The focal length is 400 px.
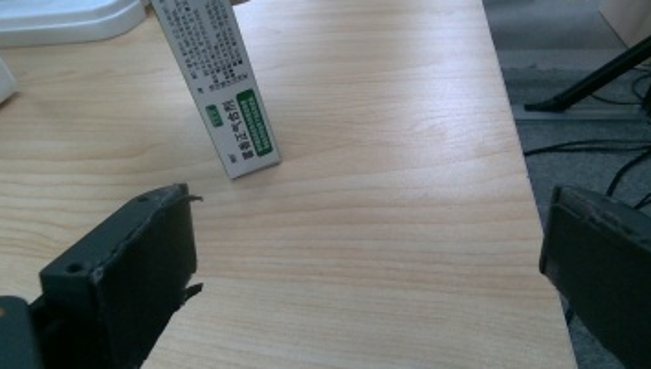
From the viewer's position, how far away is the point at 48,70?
0.342 meters

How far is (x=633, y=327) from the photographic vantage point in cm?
6.5

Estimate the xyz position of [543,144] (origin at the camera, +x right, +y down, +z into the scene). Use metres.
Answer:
(0.619, -0.114, 1.108)

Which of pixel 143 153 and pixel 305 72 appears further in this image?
pixel 305 72

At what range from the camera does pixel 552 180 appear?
1.004 meters

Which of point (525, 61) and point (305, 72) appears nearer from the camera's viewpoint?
point (305, 72)

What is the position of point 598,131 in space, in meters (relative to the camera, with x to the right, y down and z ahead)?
(0.784, -0.152, 1.115)

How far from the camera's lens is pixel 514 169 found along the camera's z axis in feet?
0.594

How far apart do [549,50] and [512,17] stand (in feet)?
1.184

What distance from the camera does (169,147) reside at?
0.759 ft

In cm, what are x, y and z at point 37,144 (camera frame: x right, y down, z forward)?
(-18.1, -2.5, 25.4)

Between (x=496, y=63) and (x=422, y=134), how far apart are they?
0.093m

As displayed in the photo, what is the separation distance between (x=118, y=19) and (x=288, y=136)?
0.270 meters

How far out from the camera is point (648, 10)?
1.346 m

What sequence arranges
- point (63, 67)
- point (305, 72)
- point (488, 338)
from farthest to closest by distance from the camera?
point (63, 67)
point (305, 72)
point (488, 338)

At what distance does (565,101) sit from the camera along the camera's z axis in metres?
1.175

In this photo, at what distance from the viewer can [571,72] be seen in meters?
1.373

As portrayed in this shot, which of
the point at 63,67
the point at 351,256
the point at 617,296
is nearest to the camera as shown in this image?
the point at 617,296

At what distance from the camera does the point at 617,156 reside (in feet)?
3.388

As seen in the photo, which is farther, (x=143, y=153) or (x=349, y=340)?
(x=143, y=153)

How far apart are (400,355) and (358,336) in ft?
0.049

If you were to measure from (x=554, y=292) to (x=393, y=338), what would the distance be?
0.058 m

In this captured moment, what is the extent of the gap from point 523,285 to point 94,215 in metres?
0.192
